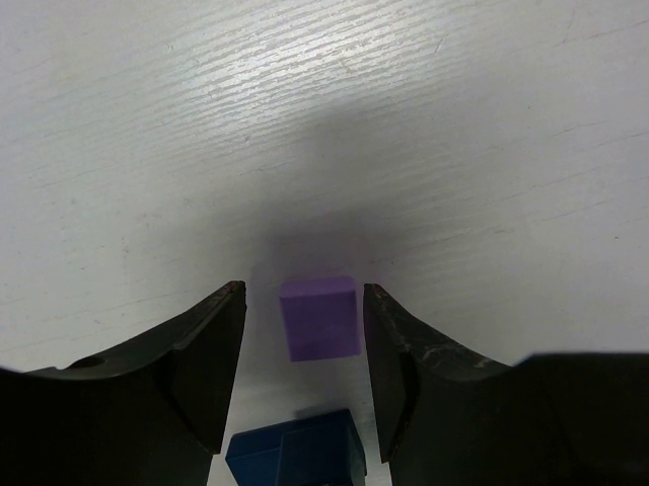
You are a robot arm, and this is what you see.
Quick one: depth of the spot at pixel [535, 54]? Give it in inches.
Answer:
about 5.3 inches
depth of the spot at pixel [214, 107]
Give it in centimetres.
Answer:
about 14.3 centimetres
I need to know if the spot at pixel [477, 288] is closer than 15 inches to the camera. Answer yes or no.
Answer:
yes
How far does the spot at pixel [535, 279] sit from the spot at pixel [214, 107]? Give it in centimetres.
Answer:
about 14.3 centimetres
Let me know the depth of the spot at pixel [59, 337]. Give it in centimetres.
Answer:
about 17.6 centimetres
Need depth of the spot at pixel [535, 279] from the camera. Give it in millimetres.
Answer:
about 162 millimetres
